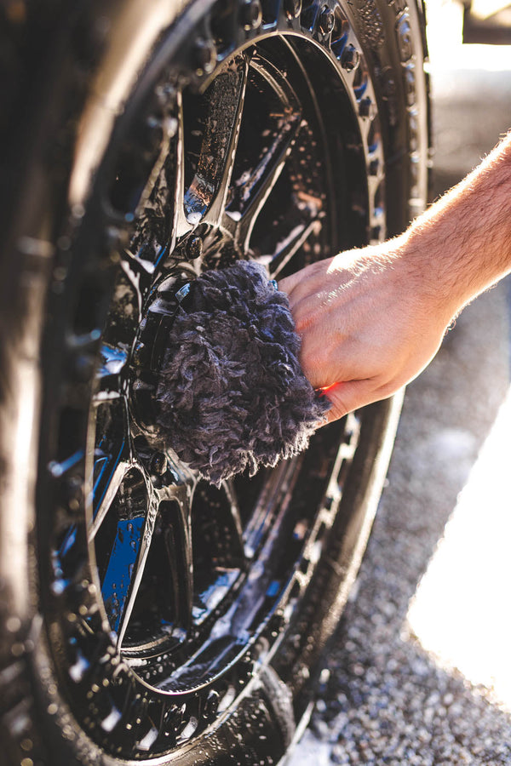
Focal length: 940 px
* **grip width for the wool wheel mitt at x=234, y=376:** 9.5 cm
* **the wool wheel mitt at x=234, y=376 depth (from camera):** 60.5 cm
